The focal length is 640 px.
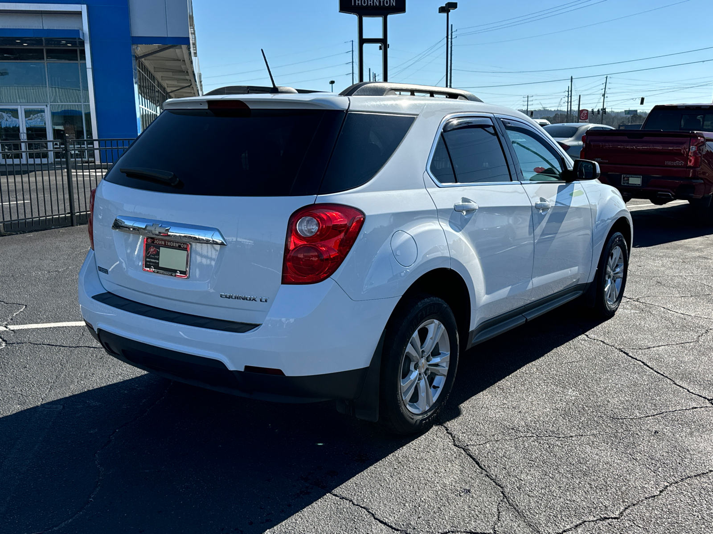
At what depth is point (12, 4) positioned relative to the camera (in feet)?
79.8

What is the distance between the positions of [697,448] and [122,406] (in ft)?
10.7

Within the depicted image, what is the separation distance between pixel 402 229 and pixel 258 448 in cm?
139

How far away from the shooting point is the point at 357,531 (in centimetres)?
270

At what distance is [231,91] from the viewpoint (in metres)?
3.65

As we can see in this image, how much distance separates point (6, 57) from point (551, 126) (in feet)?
71.4

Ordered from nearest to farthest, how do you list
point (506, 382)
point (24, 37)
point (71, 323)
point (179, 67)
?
1. point (506, 382)
2. point (71, 323)
3. point (24, 37)
4. point (179, 67)

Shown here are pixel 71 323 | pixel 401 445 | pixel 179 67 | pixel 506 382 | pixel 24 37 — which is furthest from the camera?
pixel 179 67

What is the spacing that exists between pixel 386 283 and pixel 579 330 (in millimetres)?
3040

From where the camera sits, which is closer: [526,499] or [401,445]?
[526,499]

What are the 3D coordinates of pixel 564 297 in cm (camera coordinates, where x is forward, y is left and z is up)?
(497, -161, -24)

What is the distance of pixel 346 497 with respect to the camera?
2.96 metres

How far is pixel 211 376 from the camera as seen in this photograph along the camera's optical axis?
3010mm

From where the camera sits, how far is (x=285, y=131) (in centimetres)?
310

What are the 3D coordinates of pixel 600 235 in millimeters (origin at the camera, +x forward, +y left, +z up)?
(5285, -2002, 258)

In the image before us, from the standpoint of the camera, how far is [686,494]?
298 centimetres

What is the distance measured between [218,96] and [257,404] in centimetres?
185

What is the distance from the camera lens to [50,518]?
2750 mm

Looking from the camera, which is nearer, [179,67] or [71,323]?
[71,323]

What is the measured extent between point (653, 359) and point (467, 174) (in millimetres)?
2177

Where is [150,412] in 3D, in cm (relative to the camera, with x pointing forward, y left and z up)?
(381, 122, -87)

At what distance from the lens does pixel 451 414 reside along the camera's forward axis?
3852 millimetres

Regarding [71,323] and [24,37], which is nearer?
[71,323]
